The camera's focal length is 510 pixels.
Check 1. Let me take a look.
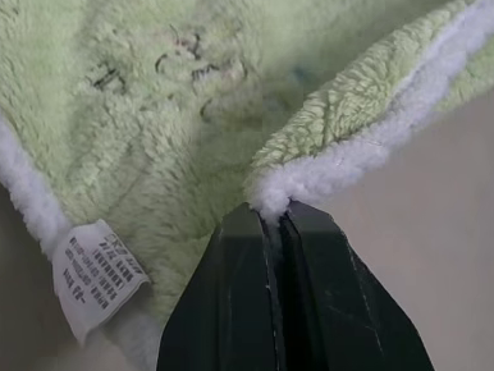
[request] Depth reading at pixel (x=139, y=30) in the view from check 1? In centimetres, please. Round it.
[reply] Depth: 15 cm.
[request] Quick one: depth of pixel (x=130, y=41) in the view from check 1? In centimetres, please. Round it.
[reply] It's 14 cm away.
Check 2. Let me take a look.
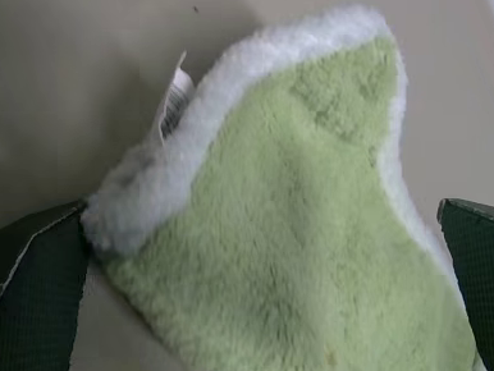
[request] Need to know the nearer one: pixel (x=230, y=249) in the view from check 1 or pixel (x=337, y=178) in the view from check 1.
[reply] Pixel (x=230, y=249) in the view from check 1 is nearer the lens.
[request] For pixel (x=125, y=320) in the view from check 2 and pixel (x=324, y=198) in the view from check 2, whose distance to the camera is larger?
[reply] Pixel (x=324, y=198) in the view from check 2 is the more distant one.
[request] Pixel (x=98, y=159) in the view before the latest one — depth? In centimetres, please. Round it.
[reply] It's about 12 cm away.
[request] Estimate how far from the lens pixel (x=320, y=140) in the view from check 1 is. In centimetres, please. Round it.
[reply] The depth is 10 cm.
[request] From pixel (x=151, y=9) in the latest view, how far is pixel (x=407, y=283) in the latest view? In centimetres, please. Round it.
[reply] They're about 13 cm apart.
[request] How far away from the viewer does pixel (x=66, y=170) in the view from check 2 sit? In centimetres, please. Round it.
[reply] The depth is 9 cm.
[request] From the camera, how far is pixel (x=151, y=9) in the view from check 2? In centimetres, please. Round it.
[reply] Roughly 12 cm from the viewpoint.
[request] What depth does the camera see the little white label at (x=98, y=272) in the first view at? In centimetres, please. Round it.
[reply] It's about 11 cm away.
